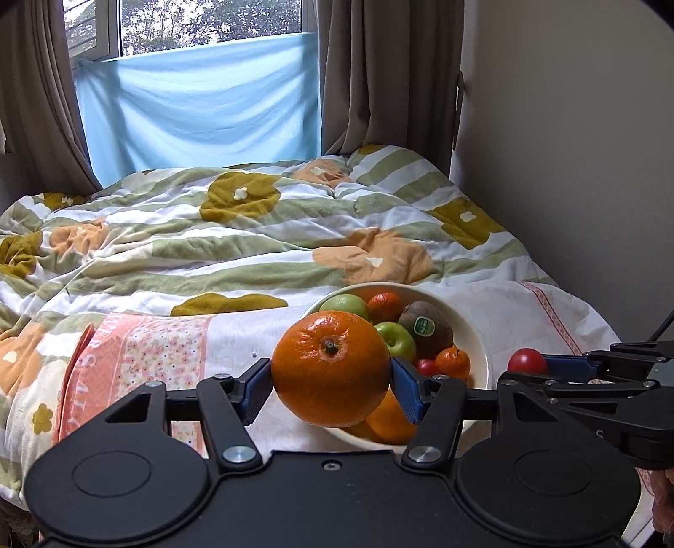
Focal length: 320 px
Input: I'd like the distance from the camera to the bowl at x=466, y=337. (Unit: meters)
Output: About 0.314 meters
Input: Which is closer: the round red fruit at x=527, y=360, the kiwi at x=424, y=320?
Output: The round red fruit
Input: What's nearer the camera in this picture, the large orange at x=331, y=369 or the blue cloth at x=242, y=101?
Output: The large orange
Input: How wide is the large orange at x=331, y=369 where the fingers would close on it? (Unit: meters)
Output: About 0.052 meters
